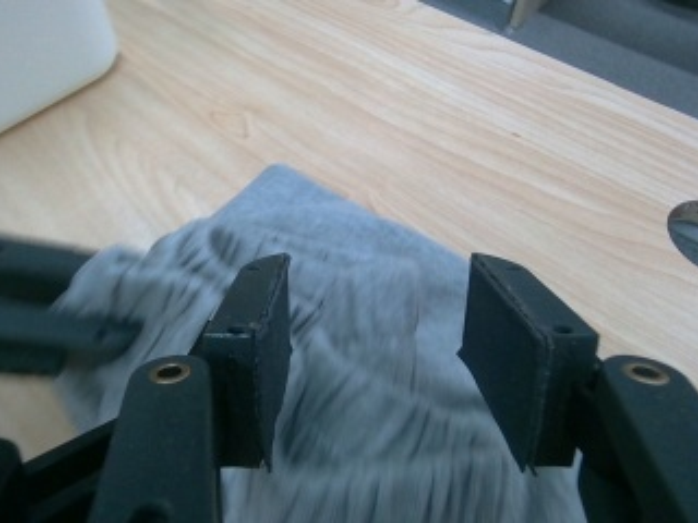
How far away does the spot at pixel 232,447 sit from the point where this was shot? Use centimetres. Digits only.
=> 7
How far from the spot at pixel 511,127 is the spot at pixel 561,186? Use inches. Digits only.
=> 2
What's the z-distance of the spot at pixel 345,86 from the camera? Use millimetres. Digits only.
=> 300
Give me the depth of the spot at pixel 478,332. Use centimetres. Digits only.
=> 9
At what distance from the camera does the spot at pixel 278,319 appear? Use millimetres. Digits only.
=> 85
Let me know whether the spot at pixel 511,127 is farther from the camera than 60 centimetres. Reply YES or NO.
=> NO
